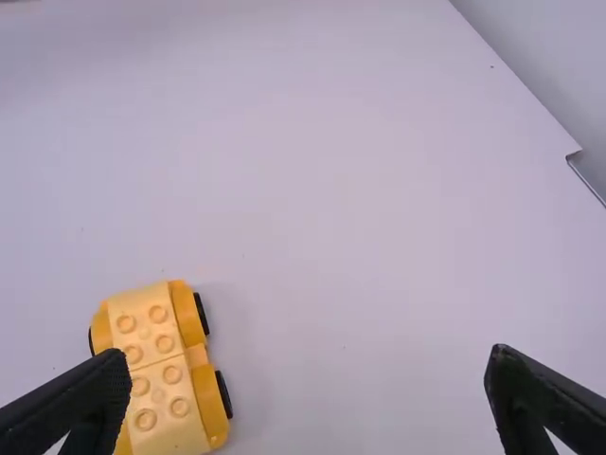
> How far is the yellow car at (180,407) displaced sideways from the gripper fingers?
left by 6.1 cm
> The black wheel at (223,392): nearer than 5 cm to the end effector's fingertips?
no
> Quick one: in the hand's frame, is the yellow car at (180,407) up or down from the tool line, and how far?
down by 8.3 cm
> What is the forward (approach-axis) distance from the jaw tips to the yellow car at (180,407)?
5.4 cm
